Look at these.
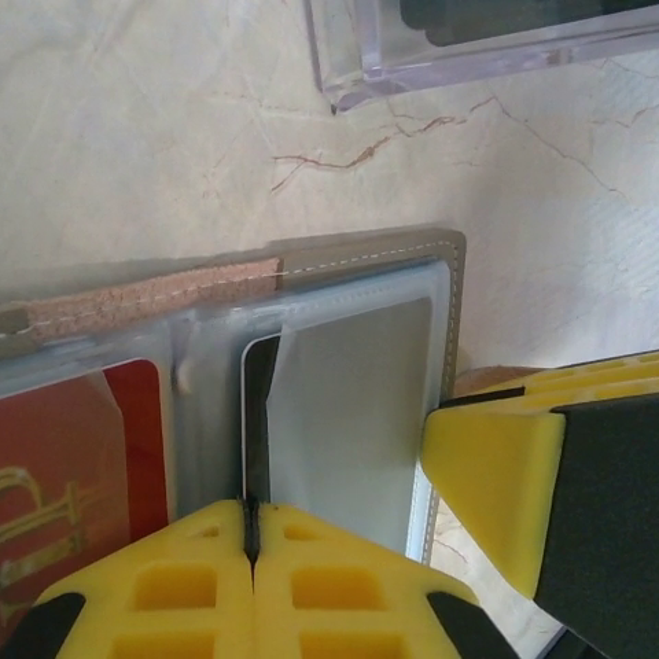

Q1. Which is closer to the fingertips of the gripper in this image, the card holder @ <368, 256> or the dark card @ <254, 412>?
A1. dark card

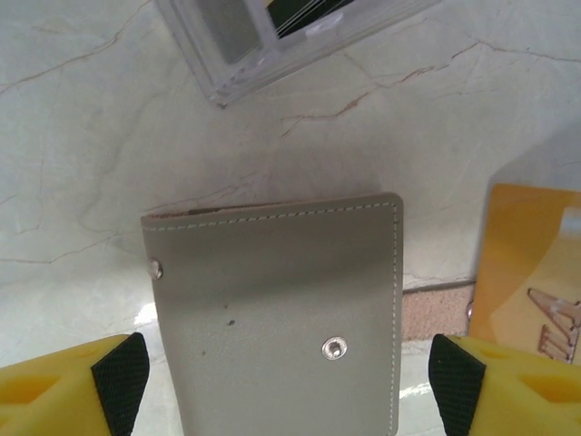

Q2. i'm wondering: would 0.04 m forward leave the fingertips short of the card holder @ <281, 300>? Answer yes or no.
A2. no

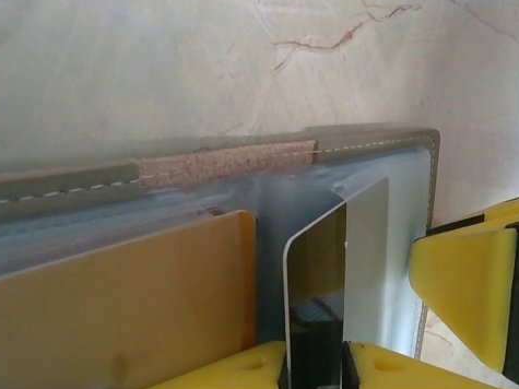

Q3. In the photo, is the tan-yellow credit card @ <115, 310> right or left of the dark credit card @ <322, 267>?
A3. left

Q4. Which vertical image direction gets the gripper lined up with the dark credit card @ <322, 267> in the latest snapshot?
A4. up

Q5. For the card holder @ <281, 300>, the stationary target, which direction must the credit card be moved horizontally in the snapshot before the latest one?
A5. left

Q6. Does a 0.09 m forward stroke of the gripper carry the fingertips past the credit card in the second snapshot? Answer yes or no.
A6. yes

